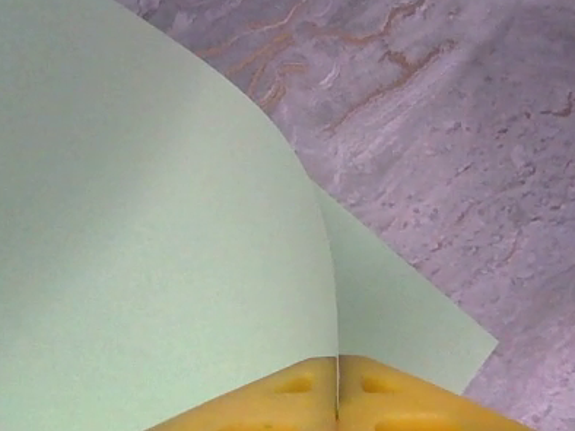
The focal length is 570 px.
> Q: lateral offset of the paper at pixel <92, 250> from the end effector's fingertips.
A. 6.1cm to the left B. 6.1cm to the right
A
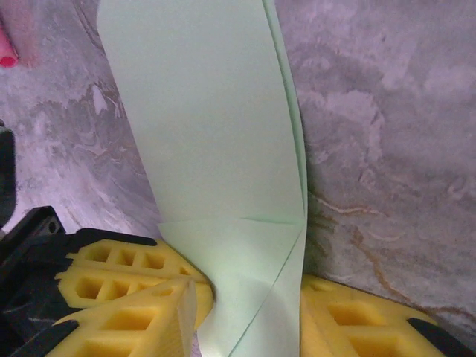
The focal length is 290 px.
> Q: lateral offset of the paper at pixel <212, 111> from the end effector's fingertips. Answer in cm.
1.0cm to the left
